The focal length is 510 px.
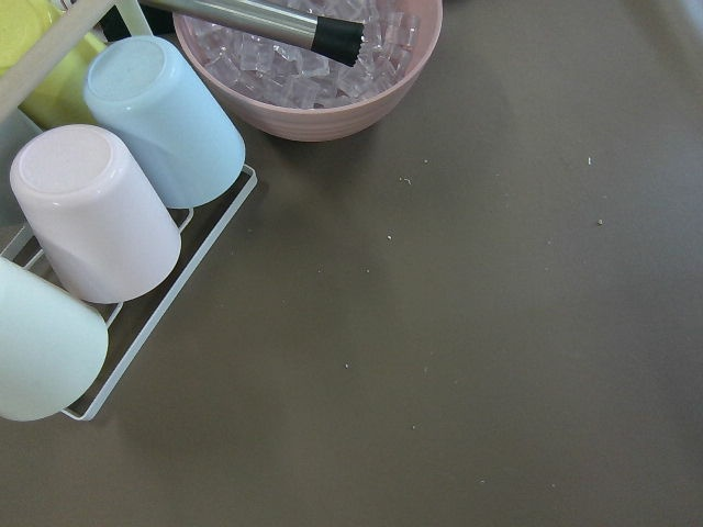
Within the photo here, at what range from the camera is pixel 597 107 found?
47.3 cm

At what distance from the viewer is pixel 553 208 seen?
436 mm

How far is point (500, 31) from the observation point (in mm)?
498

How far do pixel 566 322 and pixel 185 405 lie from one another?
11.70 inches

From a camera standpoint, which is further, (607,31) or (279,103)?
(607,31)

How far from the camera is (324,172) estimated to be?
1.437 ft

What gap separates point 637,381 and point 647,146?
0.215 meters

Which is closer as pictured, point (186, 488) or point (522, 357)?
point (186, 488)

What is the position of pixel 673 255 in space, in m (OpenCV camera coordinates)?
(0.269, -0.009, 0.426)

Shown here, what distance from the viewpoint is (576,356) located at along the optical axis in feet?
1.294

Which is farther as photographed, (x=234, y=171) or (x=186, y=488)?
(x=186, y=488)

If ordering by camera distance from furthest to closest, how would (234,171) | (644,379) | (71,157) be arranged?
(644,379), (234,171), (71,157)

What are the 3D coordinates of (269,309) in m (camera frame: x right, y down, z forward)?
(-0.064, 0.033, 0.396)

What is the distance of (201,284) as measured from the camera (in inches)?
15.77

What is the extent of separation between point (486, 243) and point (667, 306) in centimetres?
15.3

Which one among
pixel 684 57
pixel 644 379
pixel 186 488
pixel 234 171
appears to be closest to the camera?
pixel 234 171

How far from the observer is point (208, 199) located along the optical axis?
32.7 cm

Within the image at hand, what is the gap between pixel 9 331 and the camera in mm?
239

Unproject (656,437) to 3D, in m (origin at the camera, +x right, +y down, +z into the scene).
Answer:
(0.225, 0.127, 0.377)

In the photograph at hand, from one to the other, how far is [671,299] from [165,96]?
0.403 metres

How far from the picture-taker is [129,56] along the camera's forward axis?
27.5 centimetres

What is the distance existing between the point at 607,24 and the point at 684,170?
0.169 m

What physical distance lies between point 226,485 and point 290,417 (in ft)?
0.203
